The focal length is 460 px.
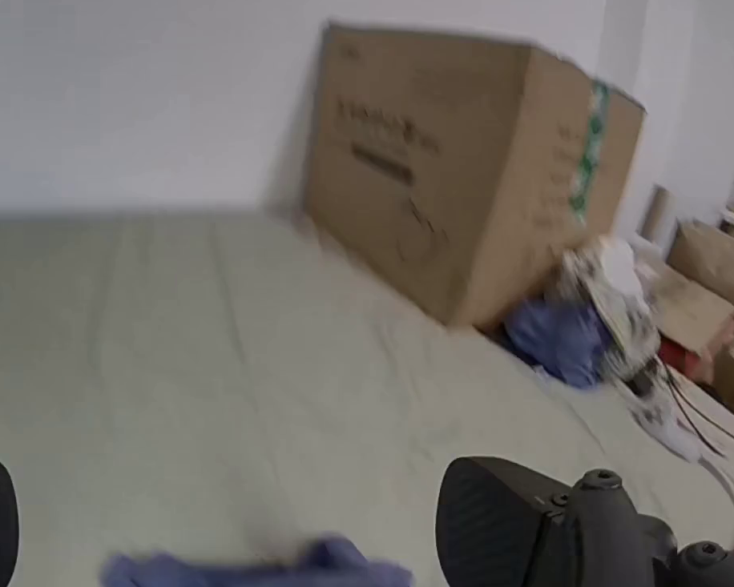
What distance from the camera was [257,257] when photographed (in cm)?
90.2

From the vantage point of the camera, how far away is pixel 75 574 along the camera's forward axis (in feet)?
0.915

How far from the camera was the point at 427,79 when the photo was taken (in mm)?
806

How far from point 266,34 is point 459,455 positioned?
0.970 metres

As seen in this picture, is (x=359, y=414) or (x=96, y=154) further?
(x=96, y=154)

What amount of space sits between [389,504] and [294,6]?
1059mm

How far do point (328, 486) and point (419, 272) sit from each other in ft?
1.704

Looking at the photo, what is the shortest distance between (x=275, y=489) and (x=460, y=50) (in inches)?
29.04

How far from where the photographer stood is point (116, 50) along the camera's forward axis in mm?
764

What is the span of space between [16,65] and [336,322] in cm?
83.0

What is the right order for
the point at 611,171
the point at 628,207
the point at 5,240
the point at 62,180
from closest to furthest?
the point at 5,240, the point at 62,180, the point at 611,171, the point at 628,207

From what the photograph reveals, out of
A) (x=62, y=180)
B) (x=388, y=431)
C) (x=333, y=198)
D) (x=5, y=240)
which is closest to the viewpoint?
(x=388, y=431)

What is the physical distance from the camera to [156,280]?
2.340 feet

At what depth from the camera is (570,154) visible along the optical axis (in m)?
0.797

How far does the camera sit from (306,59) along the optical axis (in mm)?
1045

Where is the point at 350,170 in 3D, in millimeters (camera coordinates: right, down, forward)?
(-32, -283, 1039)

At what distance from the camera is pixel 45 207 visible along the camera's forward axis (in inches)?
32.48

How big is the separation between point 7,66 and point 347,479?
974 mm

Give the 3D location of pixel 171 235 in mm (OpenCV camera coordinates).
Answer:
(-409, -121, 890)

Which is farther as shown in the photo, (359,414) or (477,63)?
(477,63)

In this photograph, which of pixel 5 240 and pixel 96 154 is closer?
pixel 5 240

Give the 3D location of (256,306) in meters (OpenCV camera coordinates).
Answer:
(-0.181, 0.022, 0.732)

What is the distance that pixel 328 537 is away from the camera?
402 mm
